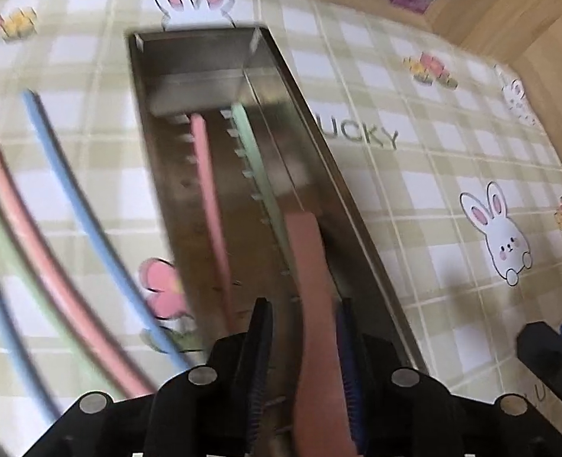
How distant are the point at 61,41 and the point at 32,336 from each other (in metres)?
0.211

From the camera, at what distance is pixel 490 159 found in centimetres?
32.3

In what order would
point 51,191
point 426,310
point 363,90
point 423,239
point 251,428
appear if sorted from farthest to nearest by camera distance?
1. point 363,90
2. point 423,239
3. point 426,310
4. point 51,191
5. point 251,428

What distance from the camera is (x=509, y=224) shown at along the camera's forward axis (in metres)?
0.293

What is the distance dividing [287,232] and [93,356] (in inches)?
4.89

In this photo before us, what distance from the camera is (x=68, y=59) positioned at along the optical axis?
21.0cm

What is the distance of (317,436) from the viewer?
14.8 cm

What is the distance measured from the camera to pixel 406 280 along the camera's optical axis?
0.225 metres

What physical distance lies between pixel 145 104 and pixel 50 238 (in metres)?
0.087

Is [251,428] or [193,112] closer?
[251,428]

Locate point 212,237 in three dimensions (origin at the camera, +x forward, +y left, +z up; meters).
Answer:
(0.194, 0.037, -0.005)

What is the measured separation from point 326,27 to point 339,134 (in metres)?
0.142

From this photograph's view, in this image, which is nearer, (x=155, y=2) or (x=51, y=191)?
(x=51, y=191)

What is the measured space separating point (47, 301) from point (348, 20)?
1.218 feet

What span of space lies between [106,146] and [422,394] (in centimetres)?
20.4

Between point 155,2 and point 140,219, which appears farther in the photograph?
point 155,2

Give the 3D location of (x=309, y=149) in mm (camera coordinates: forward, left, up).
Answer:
(200, -16, 44)

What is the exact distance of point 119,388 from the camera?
150 mm

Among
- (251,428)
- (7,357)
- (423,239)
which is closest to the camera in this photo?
(251,428)

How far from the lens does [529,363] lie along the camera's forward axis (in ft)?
0.371

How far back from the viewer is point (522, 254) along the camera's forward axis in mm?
284

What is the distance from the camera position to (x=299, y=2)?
0.320 meters

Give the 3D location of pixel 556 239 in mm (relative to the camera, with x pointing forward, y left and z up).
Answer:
(318, -304, -16)
